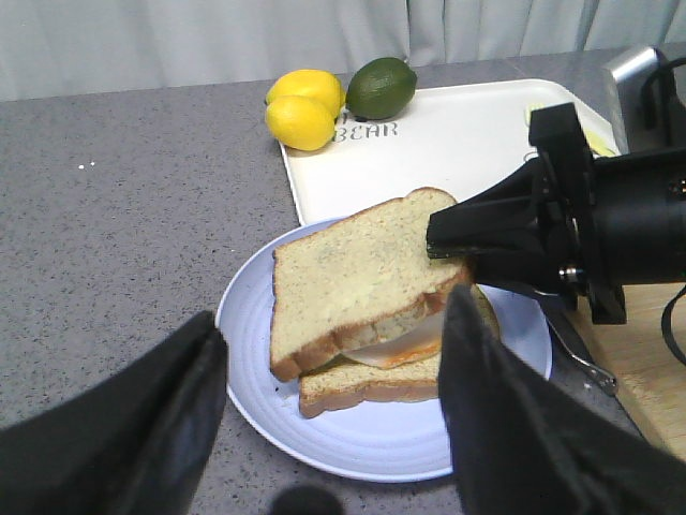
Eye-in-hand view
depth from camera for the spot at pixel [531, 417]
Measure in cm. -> 7.9 centimeters
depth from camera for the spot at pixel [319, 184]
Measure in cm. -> 52.8 centimeters
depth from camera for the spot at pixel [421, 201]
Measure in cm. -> 34.7 centimeters
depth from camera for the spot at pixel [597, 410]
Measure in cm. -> 33.8 centimeters
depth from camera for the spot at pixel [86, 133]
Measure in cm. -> 60.8 centimeters
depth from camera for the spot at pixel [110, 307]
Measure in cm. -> 40.5 centimeters
